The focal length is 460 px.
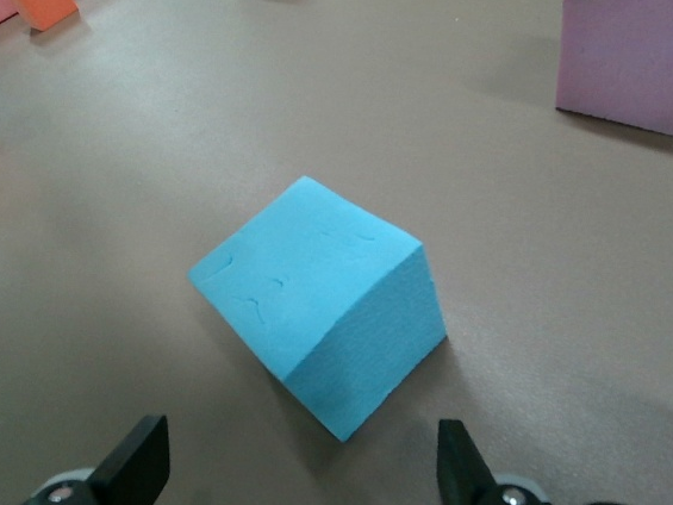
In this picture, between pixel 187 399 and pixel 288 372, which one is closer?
pixel 288 372

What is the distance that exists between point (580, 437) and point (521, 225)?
9.6cm

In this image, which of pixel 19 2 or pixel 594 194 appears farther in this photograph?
pixel 19 2

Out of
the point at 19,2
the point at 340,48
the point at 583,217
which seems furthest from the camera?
the point at 19,2

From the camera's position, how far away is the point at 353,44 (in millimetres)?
367

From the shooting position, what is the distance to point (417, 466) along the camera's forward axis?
15.9 centimetres

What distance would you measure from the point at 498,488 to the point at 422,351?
2.89 inches

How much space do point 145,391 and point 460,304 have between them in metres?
0.150

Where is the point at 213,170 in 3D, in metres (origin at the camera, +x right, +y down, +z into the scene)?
(-0.083, -0.055, 0.314)

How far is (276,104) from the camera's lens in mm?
344

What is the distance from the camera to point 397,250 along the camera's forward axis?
0.470 feet

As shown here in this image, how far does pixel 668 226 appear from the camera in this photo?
0.617ft

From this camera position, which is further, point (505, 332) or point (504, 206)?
point (504, 206)

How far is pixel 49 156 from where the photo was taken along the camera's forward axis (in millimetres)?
407

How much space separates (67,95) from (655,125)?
522 millimetres

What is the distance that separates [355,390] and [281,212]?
6.9 centimetres

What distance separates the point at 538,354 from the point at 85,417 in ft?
0.669

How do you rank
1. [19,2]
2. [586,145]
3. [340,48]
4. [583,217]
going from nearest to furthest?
[583,217], [586,145], [340,48], [19,2]

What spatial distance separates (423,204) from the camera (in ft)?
0.780

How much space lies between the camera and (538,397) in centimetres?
16.2

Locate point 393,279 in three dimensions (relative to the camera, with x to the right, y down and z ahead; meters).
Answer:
(0.018, 0.008, 0.142)

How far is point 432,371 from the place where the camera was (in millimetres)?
179

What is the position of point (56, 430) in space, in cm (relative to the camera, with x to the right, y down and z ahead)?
(-13.3, 8.5, 21.6)
